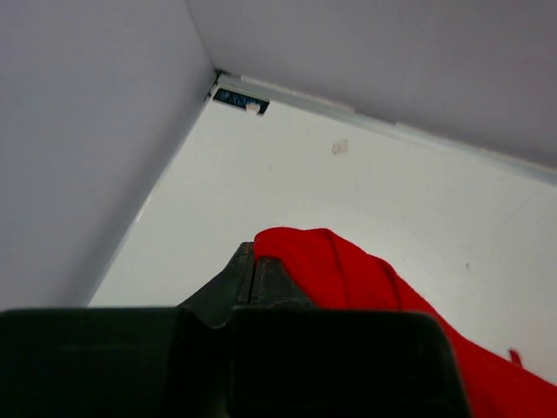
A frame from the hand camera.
### What depth would a depth sensor at the camera report for the surface at (159, 22) in inches?
20.1 inches

### Looking at this photo, is the surface at (407, 22) or the surface at (397, 98) farther from where the picture was taken?
the surface at (397, 98)

### please estimate depth for the surface at (493, 130)
Give it in inches.
20.3 inches

### Along the viewing direction, how far away is the surface at (483, 68) in inches?
17.0 inches

### From the camera, how far is the surface at (46, 187) in inches?
17.4 inches

### Estimate the real-world distance between the surface at (367, 225) and the surface at (493, 130). Give it in inches.
9.4 inches

### Please determine how far apart the surface at (397, 98) and the surface at (159, 22) are. Give it in inches.
15.2 inches

